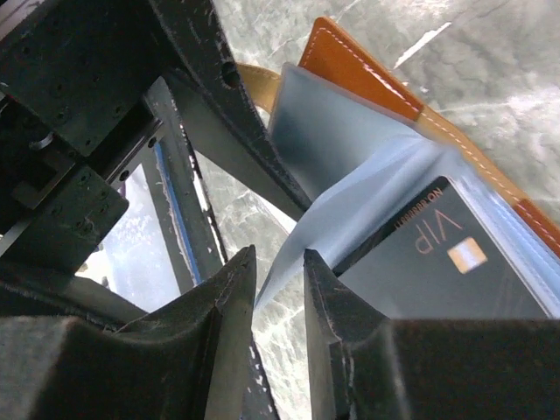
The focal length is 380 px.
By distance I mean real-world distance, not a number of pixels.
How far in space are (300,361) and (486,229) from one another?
0.162 metres

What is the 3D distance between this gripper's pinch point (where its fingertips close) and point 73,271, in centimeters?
8.9

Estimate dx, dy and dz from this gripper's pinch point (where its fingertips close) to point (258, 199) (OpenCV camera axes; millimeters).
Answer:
(-13, -24, 94)

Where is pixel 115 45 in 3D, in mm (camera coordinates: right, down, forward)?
(-50, -50, 116)

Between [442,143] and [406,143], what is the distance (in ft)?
0.039

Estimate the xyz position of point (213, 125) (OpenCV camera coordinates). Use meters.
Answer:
(-0.025, -0.031, 0.141)

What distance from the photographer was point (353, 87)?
5.81 inches

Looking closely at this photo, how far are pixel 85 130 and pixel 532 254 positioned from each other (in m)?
0.144

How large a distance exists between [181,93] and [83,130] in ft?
0.112

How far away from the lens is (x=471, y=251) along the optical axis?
0.392ft

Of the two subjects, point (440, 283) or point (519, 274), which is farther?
point (440, 283)

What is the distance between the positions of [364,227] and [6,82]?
0.119 metres

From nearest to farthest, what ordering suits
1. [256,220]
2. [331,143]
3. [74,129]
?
[74,129], [331,143], [256,220]

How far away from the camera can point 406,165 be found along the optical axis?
0.434 ft

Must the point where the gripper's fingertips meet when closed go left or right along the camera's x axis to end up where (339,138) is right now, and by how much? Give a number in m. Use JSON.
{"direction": "right", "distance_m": 0.024}

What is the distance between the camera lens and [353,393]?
0.051 meters

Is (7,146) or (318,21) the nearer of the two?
(7,146)

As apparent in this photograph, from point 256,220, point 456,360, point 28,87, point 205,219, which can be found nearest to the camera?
point 456,360

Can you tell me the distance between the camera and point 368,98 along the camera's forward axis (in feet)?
0.473

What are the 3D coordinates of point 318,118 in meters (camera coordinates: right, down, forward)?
(0.015, -0.035, 0.146)

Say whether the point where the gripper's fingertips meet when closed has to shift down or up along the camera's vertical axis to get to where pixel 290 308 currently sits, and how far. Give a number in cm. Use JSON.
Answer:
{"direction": "down", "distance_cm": 4.4}

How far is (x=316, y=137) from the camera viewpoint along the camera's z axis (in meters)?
0.150

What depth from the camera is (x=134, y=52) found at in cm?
12.4

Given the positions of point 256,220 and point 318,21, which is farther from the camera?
point 256,220

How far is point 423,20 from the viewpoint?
0.427ft

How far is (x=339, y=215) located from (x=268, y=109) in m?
0.076

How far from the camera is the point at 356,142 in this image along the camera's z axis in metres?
0.143
